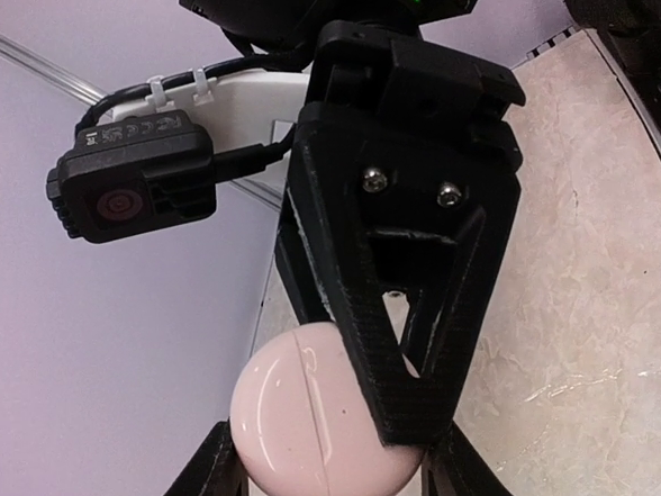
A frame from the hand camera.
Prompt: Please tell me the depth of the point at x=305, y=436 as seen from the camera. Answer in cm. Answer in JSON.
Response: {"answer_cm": 7.9}

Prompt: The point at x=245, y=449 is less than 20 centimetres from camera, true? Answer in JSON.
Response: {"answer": true}

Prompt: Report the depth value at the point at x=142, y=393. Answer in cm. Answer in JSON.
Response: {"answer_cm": 60.8}

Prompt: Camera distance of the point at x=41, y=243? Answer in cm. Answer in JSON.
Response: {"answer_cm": 57.1}

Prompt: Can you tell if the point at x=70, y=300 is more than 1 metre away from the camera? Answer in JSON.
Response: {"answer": false}

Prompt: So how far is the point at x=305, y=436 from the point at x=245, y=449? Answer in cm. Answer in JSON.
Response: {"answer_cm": 1.3}

